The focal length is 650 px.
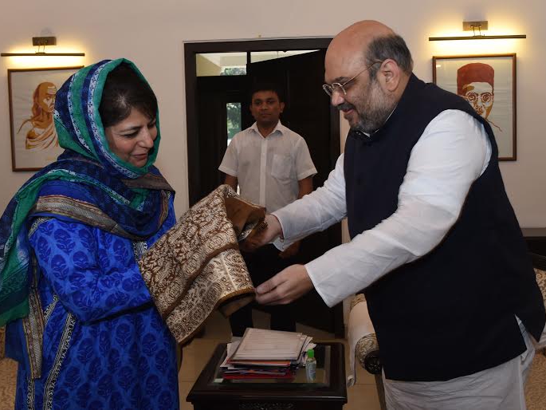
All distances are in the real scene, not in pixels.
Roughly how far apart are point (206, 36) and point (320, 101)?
111 cm

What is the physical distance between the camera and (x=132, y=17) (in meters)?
5.53

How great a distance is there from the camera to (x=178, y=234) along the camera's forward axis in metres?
1.72

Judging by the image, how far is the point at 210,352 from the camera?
523 cm

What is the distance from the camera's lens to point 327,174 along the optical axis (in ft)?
18.3

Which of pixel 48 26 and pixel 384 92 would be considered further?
pixel 48 26

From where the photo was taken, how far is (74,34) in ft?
18.3

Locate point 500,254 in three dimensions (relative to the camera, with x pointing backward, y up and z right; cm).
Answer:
(-185, -14, 64)

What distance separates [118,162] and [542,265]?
2961 millimetres

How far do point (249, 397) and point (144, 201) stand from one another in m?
1.13

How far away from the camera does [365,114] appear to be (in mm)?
1949

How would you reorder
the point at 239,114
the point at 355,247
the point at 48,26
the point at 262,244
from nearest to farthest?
1. the point at 355,247
2. the point at 262,244
3. the point at 48,26
4. the point at 239,114

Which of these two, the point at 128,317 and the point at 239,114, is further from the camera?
the point at 239,114

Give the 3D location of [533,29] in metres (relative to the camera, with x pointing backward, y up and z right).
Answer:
(-5.34, 1.43, 2.12)

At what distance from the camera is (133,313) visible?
1865 mm

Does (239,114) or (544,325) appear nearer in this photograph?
(544,325)

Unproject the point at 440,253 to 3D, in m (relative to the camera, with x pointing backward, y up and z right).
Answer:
(-1.82, -0.13, 0.47)

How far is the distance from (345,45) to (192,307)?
866 millimetres

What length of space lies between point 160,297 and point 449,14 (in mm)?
4447

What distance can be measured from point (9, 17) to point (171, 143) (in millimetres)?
1769

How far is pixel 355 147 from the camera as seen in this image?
83.5 inches

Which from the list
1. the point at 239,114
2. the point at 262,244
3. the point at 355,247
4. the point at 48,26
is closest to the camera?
the point at 355,247

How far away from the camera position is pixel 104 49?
556 centimetres
